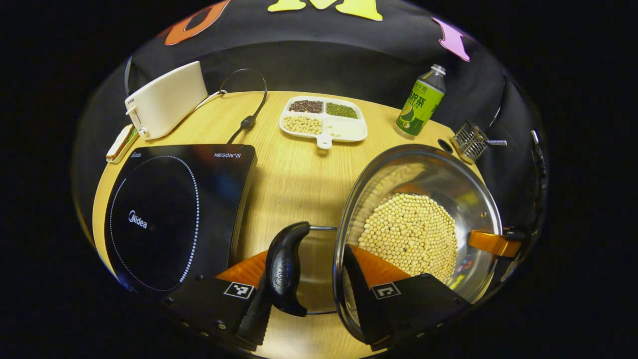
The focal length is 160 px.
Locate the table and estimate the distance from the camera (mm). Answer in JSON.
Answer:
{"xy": [294, 169], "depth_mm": 220}

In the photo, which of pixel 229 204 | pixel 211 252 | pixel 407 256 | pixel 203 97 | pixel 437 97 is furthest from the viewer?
pixel 203 97

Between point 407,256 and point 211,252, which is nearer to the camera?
point 211,252

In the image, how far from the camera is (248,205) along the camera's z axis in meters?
0.182

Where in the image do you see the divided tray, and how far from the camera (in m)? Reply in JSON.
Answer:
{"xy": [323, 119], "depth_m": 0.272}

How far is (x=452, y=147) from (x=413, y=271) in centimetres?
40.8

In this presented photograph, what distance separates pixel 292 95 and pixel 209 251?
408 millimetres

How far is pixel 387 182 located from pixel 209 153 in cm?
21.6

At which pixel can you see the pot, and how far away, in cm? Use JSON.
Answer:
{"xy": [419, 210], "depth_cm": 18.9}

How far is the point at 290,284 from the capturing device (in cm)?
7.8

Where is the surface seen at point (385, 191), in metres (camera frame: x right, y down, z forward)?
(0.084, 0.012, 0.185)

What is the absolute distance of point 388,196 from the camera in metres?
0.192

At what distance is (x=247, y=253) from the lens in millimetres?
149

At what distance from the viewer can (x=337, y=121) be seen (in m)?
0.278

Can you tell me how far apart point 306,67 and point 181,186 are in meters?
0.468

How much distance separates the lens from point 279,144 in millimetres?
245

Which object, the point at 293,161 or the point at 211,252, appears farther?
the point at 293,161

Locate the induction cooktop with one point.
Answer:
(169, 214)

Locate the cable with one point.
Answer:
(247, 119)

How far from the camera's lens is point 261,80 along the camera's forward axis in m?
0.372

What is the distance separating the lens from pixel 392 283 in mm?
65

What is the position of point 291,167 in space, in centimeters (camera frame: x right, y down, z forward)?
(-3.7, -2.5, 22.2)
